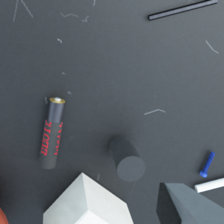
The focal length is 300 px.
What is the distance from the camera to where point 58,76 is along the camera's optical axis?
0.178 m

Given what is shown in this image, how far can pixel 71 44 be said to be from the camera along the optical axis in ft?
0.567

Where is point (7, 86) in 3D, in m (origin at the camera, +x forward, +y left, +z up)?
(0.174, 0.062, 0.015)

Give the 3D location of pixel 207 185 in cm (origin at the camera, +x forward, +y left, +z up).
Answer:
(21.7, -6.6, -5.2)

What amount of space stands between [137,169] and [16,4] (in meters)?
0.114

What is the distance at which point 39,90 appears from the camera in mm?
178

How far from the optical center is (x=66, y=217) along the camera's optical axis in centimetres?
17.8

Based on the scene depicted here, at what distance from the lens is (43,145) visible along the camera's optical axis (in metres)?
0.182

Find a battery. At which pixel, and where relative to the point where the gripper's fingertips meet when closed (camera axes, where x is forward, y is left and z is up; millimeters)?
(52, 132), offset (62, 11, 20)

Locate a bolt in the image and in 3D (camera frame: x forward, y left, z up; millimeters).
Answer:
(207, 165), at (213, -65, -37)

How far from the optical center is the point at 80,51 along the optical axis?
17.5 centimetres

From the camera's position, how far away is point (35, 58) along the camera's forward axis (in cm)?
17.2

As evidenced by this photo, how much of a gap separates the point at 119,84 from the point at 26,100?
0.057 m

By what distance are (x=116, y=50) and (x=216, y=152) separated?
0.332ft

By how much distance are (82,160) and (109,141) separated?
2.2 centimetres

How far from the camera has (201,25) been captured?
0.183 metres
